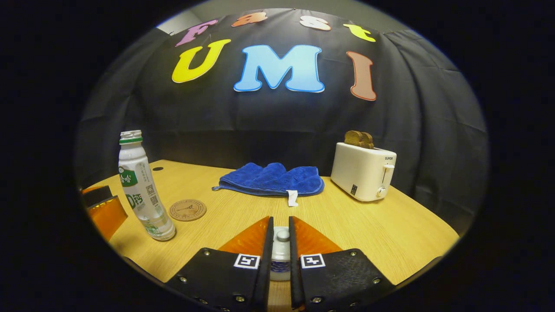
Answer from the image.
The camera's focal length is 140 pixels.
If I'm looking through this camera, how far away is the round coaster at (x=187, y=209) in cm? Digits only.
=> 23.3
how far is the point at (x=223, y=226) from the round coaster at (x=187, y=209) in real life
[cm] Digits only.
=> 10.1
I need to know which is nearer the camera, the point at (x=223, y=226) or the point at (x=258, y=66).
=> point at (x=223, y=226)
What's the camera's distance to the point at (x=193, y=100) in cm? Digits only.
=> 50.4
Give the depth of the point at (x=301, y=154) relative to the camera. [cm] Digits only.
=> 56.5
